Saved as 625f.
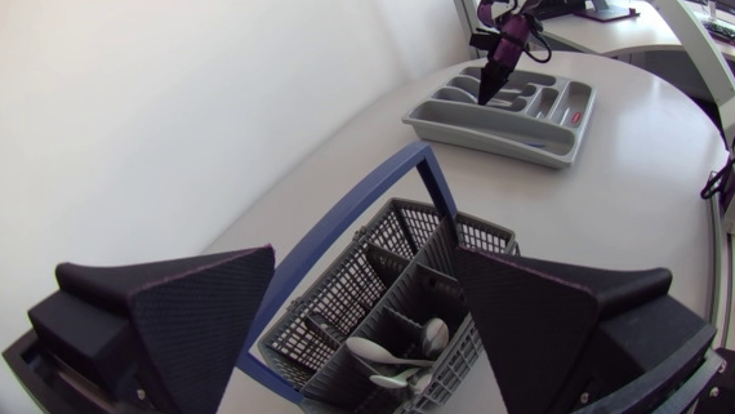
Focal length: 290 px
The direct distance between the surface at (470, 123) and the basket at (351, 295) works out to forty-three centimetres.
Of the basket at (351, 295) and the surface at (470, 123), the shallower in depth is the basket at (351, 295).
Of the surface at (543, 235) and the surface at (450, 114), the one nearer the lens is the surface at (543, 235).
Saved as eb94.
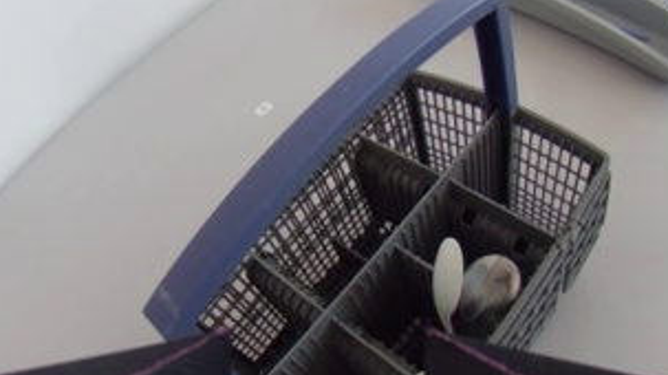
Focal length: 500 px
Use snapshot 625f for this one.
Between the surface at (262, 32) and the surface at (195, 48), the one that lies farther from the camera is the surface at (262, 32).
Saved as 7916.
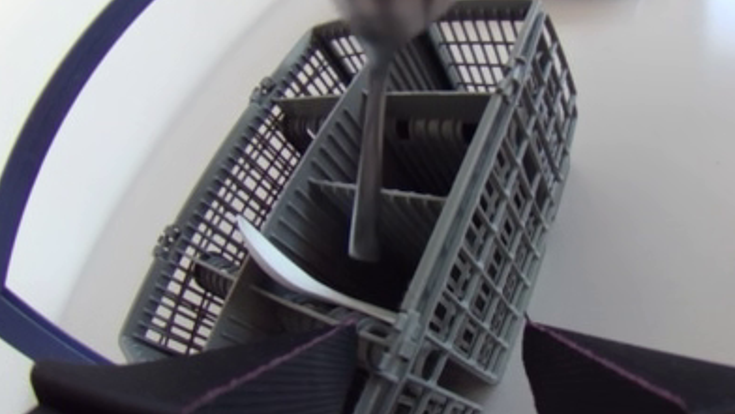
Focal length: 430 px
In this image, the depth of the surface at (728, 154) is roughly nineteen centimetres.
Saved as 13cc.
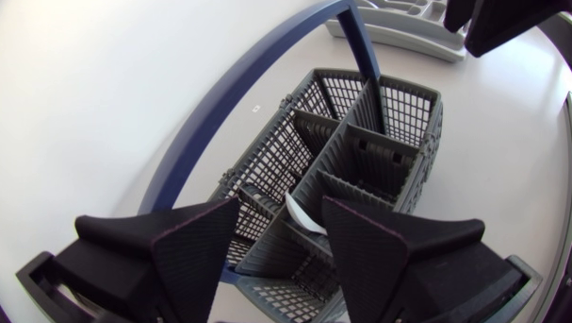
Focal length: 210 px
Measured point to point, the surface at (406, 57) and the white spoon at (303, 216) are thirty-seven centimetres apart.
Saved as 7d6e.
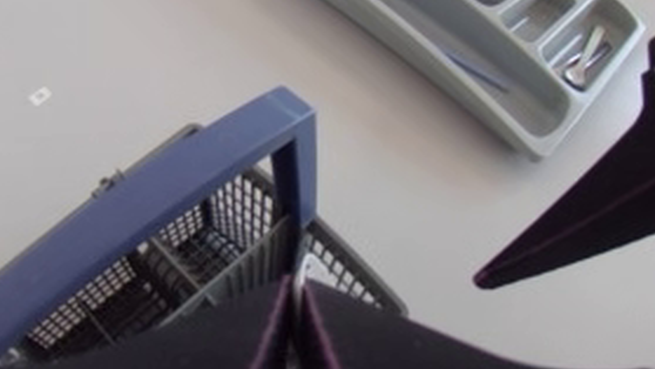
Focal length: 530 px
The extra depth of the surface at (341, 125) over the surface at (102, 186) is nineteen centimetres.
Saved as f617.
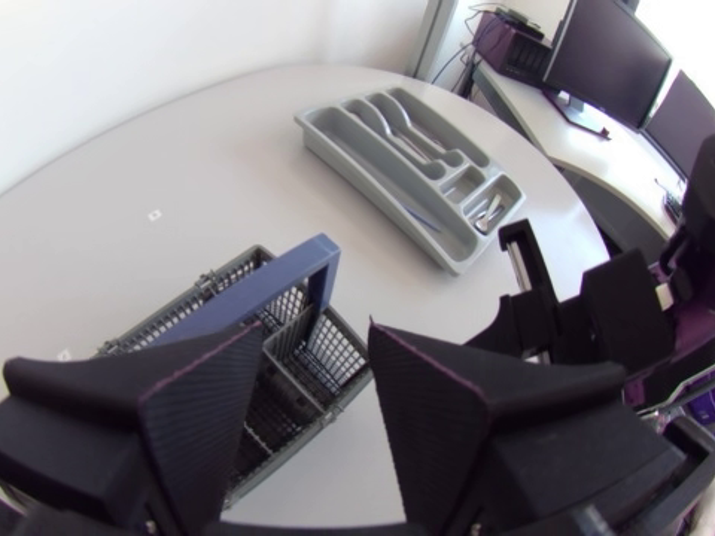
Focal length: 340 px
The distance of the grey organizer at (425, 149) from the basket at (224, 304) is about fifty-five centimetres.
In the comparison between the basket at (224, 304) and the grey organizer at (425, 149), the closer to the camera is the basket.
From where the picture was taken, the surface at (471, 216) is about fifty-five centimetres away.
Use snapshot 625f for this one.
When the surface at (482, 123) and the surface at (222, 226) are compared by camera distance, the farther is the surface at (222, 226).
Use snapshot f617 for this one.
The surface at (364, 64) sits ninety-nine centimetres from the camera.
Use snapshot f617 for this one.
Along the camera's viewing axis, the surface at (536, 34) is ninety-three centimetres out.
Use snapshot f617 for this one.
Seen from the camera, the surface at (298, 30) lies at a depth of sixty-eight centimetres.
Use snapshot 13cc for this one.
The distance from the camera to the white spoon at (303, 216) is sixteen centimetres.
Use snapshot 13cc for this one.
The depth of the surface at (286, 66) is forty-nine centimetres.
